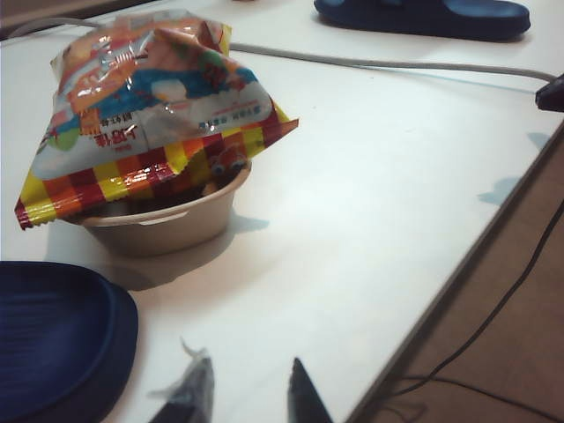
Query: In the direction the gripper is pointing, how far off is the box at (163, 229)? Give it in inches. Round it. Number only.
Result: 5
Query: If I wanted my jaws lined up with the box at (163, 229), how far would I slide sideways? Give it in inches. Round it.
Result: left 2
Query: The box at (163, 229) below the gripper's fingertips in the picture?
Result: no
